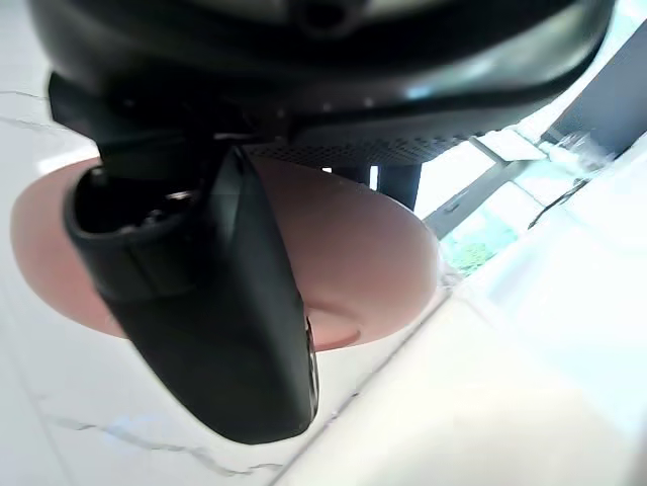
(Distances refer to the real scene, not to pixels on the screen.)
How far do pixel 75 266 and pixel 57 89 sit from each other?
69 mm

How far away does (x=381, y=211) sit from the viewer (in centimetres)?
8.0

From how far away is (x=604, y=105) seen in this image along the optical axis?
837mm

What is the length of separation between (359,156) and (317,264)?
28 millimetres

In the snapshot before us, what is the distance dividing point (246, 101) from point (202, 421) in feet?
0.204

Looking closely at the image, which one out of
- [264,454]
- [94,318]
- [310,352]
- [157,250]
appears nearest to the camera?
[157,250]

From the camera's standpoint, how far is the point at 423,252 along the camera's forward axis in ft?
0.277

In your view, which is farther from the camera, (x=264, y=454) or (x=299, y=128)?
(x=264, y=454)

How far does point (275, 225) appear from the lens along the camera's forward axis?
6.3cm

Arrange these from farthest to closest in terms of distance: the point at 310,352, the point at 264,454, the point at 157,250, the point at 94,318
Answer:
the point at 264,454, the point at 94,318, the point at 310,352, the point at 157,250

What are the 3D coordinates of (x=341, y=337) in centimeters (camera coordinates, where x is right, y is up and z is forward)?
(0.4, -2.7, 9.3)

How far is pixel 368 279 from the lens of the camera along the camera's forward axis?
0.268 ft

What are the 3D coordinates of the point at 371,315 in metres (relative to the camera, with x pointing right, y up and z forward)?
(0.012, -0.018, 0.085)

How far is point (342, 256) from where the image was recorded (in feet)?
0.258

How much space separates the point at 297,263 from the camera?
0.077 meters

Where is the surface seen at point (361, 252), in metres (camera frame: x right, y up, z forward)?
(0.009, -0.001, 0.080)

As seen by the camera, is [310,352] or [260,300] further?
[310,352]

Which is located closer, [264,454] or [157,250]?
[157,250]

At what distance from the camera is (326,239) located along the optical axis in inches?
3.03

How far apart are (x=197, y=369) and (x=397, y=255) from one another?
54 mm

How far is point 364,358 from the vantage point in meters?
0.657

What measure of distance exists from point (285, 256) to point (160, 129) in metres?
0.031

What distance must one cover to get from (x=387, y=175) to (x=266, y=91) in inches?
2.08
